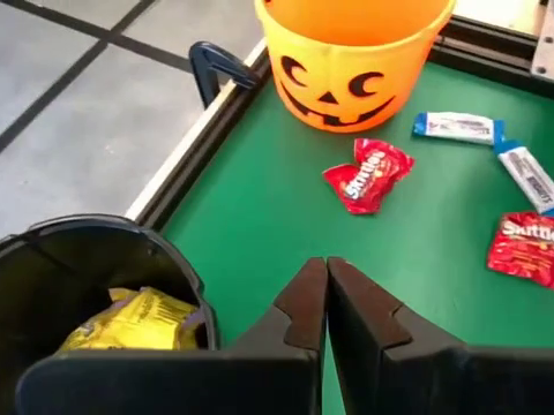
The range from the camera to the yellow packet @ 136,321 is 267 mm.
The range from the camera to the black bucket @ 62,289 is 278 mm.
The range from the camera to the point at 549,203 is 347 mm.
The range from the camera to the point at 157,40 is 1797 mm.
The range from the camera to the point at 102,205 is 1391 mm.
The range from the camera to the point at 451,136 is 394 mm.
